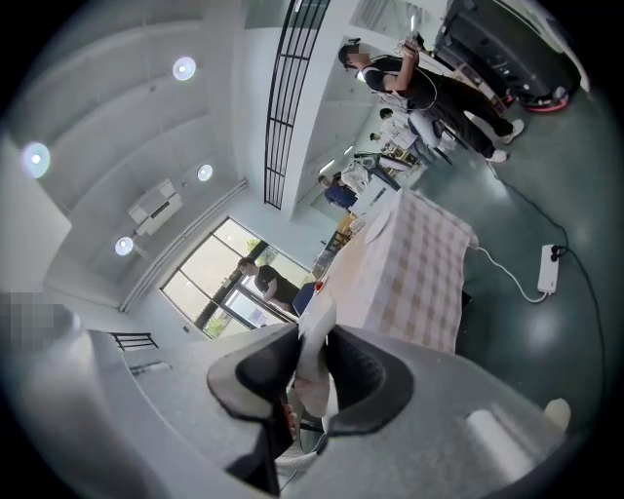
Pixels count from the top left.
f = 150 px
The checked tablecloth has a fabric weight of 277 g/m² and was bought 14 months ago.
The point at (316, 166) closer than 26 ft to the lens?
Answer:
Yes.
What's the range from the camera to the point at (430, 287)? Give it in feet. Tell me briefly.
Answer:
1.1 ft from the camera.
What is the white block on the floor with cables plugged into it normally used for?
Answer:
Supplying power to several plugs
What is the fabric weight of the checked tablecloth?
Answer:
277 g/m²
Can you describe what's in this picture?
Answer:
A tilted fisheye view shows black gripper jaws holding something whitish near a table with a checked cloth, while several people stand or work around a room with a green floor, large windows and ceiling lights.
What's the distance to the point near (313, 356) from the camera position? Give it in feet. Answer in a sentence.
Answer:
It's 0.3 ft away.
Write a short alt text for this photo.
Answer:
Fisheye view from a gripper beside a table with a checked tablecloth, with people working in the room behind.
